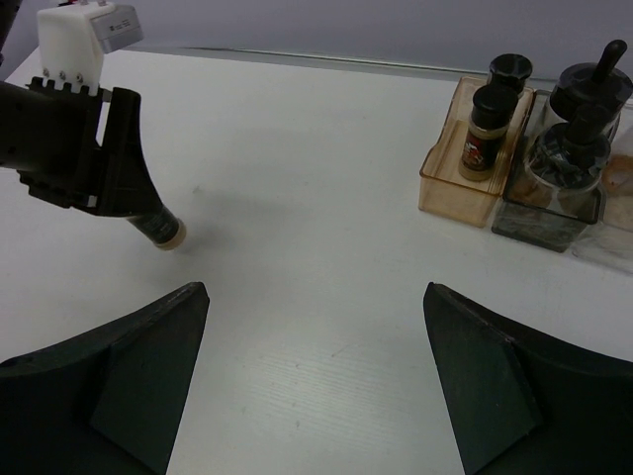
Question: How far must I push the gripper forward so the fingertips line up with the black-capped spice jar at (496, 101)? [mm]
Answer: 255 millimeters

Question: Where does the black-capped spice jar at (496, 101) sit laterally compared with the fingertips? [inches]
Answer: Right 6.7 inches

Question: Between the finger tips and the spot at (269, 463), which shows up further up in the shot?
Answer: The finger tips

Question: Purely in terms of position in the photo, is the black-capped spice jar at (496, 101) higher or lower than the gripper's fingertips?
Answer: Higher

